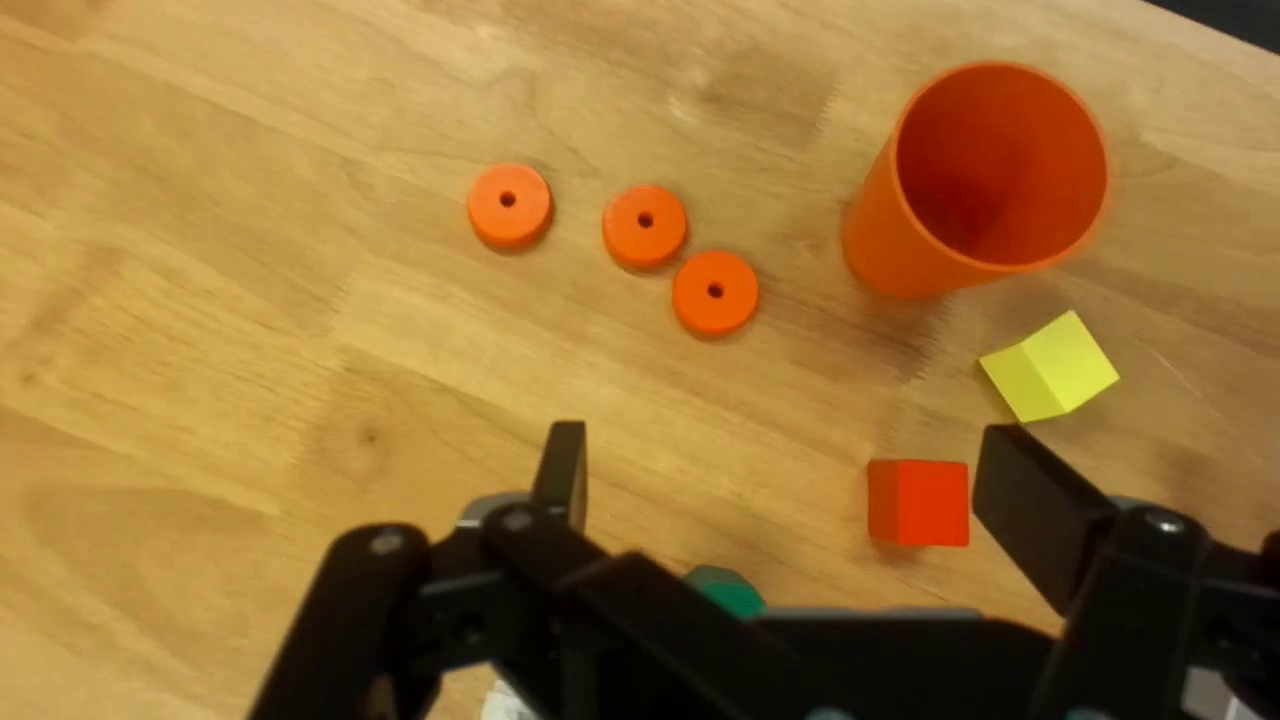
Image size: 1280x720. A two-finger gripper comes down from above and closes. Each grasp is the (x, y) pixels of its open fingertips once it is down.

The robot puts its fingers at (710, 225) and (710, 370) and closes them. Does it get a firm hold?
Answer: Yes

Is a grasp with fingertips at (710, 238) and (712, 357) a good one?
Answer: Yes

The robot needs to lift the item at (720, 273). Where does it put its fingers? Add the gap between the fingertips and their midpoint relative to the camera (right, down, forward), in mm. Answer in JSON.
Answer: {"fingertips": [[711, 388], [718, 208]], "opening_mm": 81, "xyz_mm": [31, -29, 321]}

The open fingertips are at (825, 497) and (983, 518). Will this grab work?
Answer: Yes

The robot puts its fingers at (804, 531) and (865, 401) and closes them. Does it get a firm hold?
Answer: No

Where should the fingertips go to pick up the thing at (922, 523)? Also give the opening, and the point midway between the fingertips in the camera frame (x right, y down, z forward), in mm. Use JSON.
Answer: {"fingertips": [[847, 499], [961, 501]], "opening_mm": 48, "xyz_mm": [109, 57, 307]}

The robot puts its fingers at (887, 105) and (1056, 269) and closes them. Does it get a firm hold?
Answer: Yes

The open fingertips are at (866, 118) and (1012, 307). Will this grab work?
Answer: Yes

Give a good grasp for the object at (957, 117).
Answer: [[883, 106], [1036, 289]]

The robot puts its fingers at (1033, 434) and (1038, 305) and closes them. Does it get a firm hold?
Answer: No

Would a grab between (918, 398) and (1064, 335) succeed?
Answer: No

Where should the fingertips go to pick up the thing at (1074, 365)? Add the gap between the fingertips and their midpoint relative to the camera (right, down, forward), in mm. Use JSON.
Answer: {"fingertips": [[966, 413], [1110, 347]], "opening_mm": 73, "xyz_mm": [172, 7, 319]}

